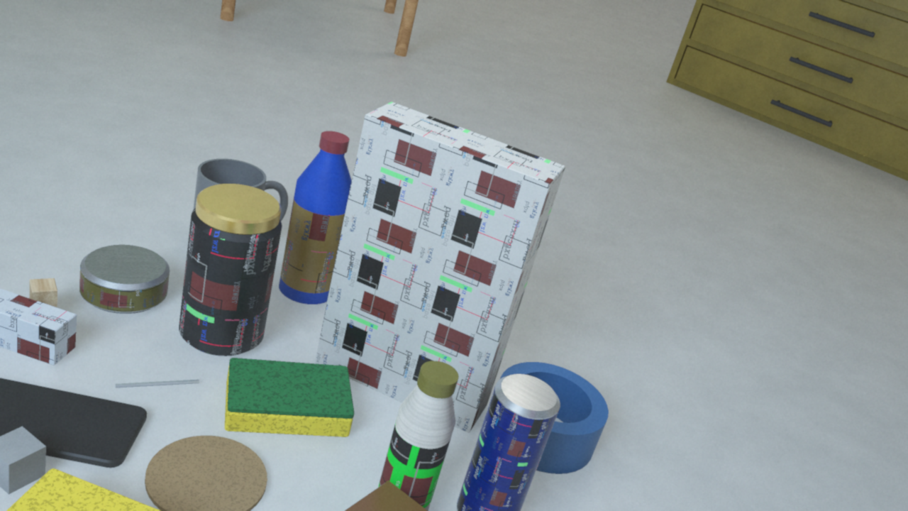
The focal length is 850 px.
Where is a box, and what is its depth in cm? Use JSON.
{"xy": [433, 255], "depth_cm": 75.9}
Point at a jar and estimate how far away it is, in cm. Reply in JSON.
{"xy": [229, 269], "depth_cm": 77.6}
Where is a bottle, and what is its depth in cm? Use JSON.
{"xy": [316, 223], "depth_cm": 89.6}
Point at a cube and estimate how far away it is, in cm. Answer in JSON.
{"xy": [20, 460], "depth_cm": 62.3}
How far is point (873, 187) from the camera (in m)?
1.905
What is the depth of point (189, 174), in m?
1.148
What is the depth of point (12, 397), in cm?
70.3
